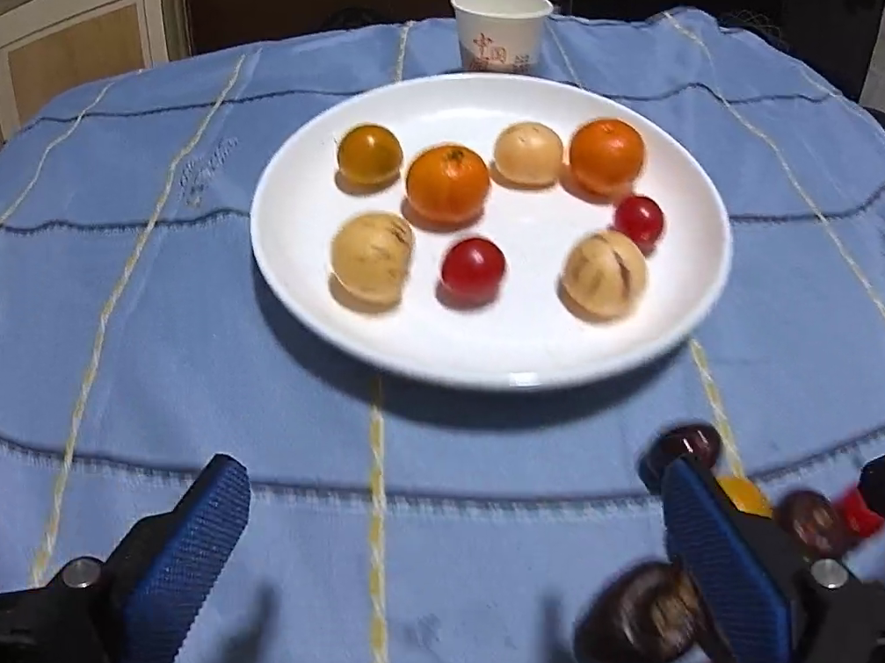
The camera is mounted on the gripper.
Measure the white plate at pixel column 523, row 341 to the paper cup at pixel column 498, row 19, straight line.
=> 22.9 centimeters
Teleop here, how wide is the red tomato at pixel column 474, row 265 so I can set the jaws?
=> 2.8 centimeters
